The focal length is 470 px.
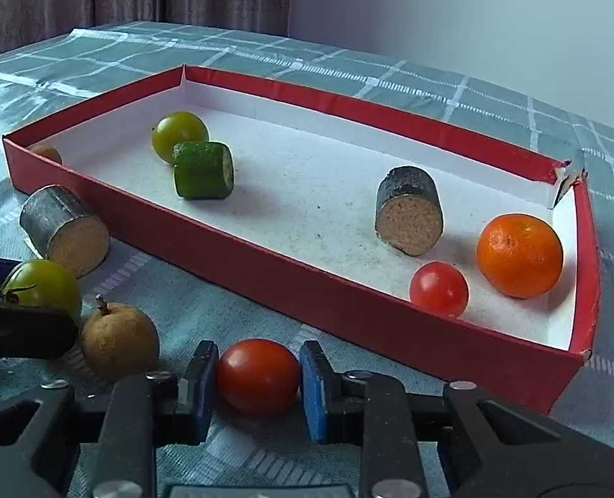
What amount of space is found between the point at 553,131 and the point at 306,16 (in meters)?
1.039

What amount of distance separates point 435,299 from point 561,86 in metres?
1.016

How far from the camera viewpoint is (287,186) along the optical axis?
285mm

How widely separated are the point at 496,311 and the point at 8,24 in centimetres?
99.1

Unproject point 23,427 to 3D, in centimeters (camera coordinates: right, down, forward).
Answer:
(-5.1, 3.3, 7.1)

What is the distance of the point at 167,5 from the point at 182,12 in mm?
43

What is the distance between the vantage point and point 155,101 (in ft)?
1.165

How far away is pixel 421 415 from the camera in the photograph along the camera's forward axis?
0.285 ft

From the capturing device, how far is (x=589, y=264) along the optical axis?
204mm

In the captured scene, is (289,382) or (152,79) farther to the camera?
(152,79)

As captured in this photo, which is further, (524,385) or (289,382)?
(524,385)

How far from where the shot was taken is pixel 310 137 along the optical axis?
0.346 meters

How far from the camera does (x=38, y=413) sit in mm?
70

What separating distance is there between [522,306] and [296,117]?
220mm

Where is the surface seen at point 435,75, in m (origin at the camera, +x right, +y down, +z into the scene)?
(0.173, -0.225, 0.580)

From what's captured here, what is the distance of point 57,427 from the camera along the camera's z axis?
0.069 m

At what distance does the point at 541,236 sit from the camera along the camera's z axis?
0.693 ft

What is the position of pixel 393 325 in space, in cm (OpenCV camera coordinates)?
(3.2, 2.8, 17.1)

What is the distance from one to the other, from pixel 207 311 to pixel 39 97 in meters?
0.332

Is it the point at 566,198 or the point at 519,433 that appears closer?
the point at 519,433

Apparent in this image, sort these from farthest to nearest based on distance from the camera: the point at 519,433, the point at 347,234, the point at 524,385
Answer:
the point at 347,234, the point at 524,385, the point at 519,433

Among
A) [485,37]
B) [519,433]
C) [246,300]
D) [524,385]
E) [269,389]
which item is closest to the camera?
[519,433]

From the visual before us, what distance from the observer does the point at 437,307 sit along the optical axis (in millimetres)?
192
